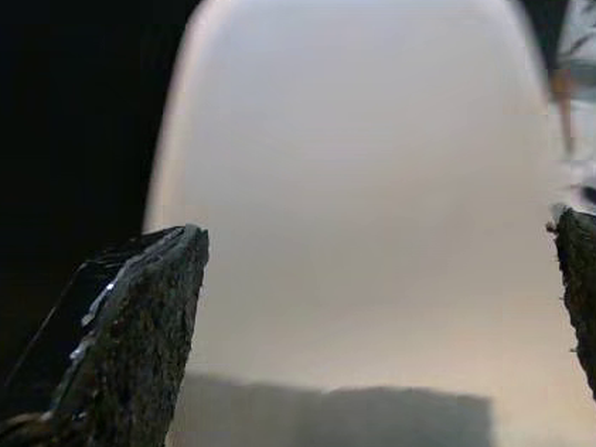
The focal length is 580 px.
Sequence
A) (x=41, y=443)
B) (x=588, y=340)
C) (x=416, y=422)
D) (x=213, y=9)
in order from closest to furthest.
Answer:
(x=41, y=443) → (x=588, y=340) → (x=213, y=9) → (x=416, y=422)

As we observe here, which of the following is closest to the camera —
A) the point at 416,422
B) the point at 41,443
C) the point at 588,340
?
the point at 41,443

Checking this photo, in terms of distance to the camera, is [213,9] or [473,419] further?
[473,419]

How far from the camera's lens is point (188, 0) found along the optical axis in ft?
1.270

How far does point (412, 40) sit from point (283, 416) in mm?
307

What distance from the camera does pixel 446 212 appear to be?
0.468 metres

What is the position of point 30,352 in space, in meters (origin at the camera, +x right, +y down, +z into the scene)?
(-0.030, 0.014, 0.067)

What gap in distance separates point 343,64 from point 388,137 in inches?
2.67

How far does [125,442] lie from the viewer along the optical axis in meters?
0.074

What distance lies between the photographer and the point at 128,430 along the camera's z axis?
0.244 feet

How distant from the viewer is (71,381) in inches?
2.50

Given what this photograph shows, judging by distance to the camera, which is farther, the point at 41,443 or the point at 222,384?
the point at 222,384

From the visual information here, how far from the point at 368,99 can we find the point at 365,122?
0.058 ft

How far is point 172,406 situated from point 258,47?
0.341 meters

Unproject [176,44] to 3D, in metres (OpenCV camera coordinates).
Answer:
(-0.085, -0.126, 0.399)

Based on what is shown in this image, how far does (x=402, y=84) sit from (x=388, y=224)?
0.115m

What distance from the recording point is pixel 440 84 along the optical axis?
16.80 inches

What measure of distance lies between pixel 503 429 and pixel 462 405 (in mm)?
41

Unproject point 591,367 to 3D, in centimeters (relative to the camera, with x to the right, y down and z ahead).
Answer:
(4.7, 2.3, 9.1)

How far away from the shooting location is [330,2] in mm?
403

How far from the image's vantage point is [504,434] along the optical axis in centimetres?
49.1

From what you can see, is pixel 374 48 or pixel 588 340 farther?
pixel 374 48

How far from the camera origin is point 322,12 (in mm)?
403
